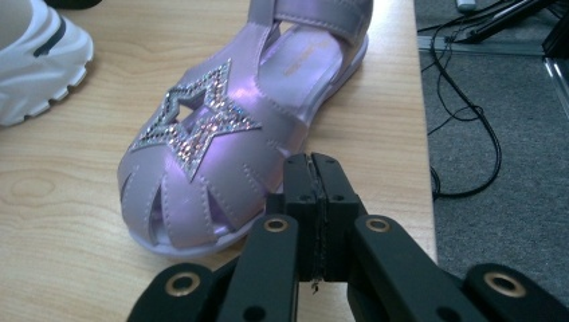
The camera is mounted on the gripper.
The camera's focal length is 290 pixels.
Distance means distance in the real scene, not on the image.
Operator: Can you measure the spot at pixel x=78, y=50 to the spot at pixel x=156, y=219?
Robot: 15.6 cm
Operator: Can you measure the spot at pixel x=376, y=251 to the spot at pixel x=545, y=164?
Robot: 102.6 cm
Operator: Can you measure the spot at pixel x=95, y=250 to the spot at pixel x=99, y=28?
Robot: 20.6 cm
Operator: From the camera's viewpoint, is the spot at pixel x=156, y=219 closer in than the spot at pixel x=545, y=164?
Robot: yes
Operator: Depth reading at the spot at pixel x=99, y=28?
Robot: 24.9 cm
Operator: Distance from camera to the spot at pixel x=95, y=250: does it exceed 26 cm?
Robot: no
